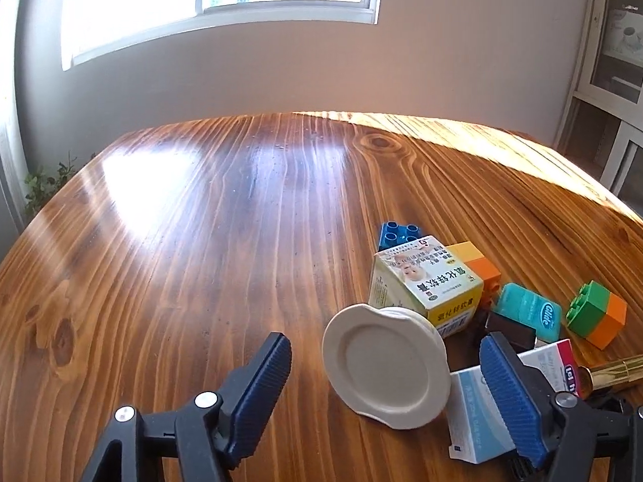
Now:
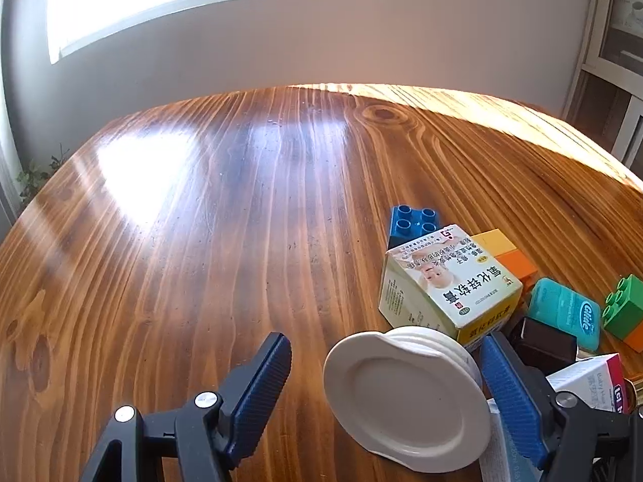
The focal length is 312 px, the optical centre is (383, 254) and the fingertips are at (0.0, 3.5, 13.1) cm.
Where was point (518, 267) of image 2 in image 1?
[484, 271]
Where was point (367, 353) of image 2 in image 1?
[358, 321]
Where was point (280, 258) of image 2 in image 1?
[287, 263]
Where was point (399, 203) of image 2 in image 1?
[388, 220]
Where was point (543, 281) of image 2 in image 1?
[509, 285]
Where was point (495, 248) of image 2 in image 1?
[466, 256]
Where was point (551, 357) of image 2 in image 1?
[512, 344]
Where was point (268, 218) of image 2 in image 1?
[277, 229]
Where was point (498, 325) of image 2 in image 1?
[466, 315]
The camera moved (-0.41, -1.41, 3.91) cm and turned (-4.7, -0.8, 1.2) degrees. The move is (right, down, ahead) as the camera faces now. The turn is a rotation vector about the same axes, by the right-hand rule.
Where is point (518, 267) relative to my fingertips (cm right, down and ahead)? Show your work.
Same point in image 1: (484, 271)
Lens distortion: too large to triangulate
Depth ≈ 15.9 cm
Right of the camera ≈ 7.4 cm
Down from the camera ≈ 0.7 cm
From the fingertips = (right, down, depth) − fingertips = (7.4, 0.7, 15.9) − (0.0, 3.5, 13.1) = (7.4, -2.8, 2.8) cm
Between the fingers? no
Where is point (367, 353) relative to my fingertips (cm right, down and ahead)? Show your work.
Same point in image 1: (358, 321)
Lens distortion: small
Corrected for the turn = (358, 321) rotated by (4.7, 0.8, -1.2) degrees = (364, 295)
Parallax in y = 295 − 353 = -58 px
Pixels from centre = 295 − 254 = 41 px
Depth = (focal length × move down − pixels from centre × move ahead) / parallax = (312 × (-1.41) − 41 × 3.91) / (-58) = (-439.92 − 160.31) / (-58) = -600.23 / (-58) = 10.3 cm
Right of the camera = (x − centre x) × depth / focal length = (367 − 383) × 10.3 / 312 = -0.5 cm
Down from the camera = (y − centre y) × depth / focal length = (353 − 254) × 10.3 / 312 = 3.3 cm
From the fingertips = (right, down, depth) − fingertips = (-0.5, 3.3, 10.3) − (0.0, 3.5, 13.1) = (-0.5, -0.2, -2.8) cm
Between the fingers? maybe
